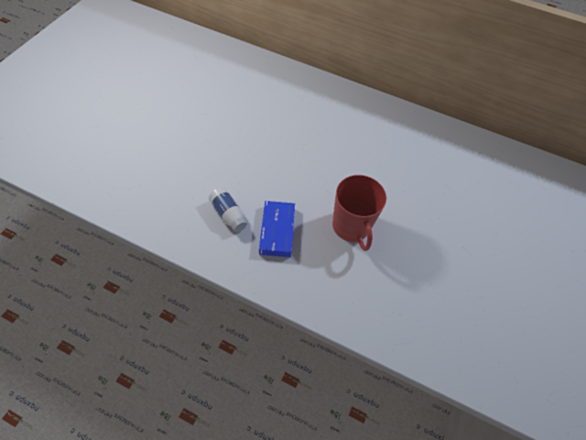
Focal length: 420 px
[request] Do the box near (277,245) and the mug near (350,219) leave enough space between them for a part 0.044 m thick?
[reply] Yep.
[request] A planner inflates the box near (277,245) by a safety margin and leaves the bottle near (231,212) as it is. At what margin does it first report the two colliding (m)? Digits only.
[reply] 0.030
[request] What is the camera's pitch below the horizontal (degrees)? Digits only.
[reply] 59
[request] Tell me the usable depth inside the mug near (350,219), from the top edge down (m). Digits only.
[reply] 0.106
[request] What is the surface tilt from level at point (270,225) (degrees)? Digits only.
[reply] 0
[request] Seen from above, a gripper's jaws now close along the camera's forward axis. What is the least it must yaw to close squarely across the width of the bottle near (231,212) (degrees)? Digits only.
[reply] 56
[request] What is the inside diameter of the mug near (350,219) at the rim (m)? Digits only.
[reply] 0.093
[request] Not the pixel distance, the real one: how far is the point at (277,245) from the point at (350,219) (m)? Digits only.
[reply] 0.152
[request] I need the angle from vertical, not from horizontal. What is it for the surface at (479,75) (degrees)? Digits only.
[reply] 0
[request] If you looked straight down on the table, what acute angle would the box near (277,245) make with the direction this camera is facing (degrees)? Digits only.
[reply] 1
